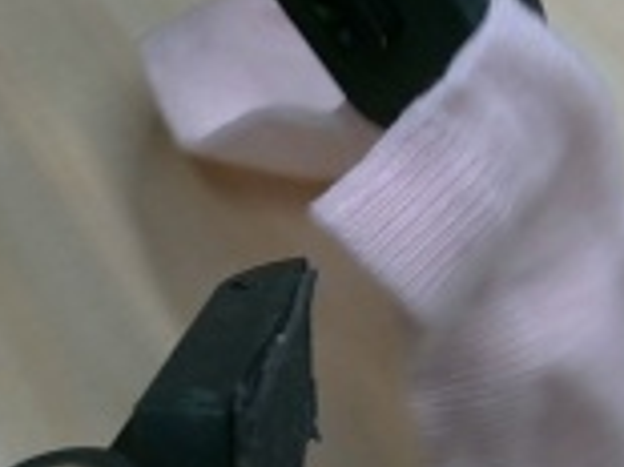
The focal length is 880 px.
Input: what depth is the small pale-pink ribbed cotton sock at x=529, y=307 at
Report lengths in inches. Format: JSON
Output: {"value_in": 4.8}
